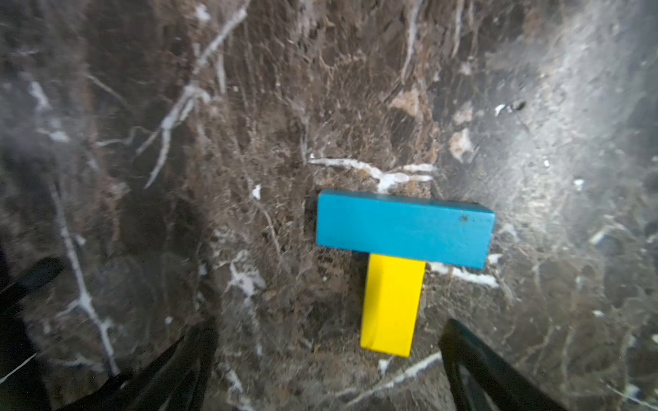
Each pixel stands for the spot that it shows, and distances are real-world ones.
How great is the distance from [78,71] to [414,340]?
283 mm

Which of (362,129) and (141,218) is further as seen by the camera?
(141,218)

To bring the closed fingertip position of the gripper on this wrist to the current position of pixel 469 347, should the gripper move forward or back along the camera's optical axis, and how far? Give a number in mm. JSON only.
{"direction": "back", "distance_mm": 19}

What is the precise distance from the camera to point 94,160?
0.170 meters

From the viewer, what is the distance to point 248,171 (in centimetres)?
14.9

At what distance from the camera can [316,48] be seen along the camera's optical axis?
0.410 ft

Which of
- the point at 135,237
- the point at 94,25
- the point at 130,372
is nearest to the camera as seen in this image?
the point at 94,25

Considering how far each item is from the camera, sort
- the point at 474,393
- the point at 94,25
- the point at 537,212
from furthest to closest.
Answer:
the point at 94,25 → the point at 537,212 → the point at 474,393

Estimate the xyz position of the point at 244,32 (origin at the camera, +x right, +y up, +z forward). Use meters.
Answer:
(-0.044, 0.089, 0.130)

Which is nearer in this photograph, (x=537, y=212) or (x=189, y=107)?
(x=537, y=212)

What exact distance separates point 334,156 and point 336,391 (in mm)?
165

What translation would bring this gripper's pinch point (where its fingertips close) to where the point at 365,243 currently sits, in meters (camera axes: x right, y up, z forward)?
(0.024, 0.028, 0.035)

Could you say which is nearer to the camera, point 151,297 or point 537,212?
point 537,212

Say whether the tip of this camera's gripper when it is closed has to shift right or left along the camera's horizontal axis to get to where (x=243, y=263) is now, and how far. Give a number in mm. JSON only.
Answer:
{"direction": "left", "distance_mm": 57}

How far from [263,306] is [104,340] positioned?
171mm

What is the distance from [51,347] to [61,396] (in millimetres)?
62

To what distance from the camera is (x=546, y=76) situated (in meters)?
0.109

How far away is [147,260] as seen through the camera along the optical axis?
0.181 m

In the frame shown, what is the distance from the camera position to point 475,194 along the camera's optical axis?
127mm

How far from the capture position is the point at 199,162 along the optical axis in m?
0.154

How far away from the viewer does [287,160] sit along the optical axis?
14.2 centimetres

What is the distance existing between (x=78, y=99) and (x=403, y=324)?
0.845 feet

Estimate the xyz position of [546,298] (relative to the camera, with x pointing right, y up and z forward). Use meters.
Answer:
(0.127, -0.053, 0.131)

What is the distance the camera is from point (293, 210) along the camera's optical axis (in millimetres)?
149

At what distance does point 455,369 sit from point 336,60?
14.2cm

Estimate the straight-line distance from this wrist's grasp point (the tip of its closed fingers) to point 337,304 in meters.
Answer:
0.066

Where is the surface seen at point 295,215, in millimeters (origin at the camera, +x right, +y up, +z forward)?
(-18, -10, 149)
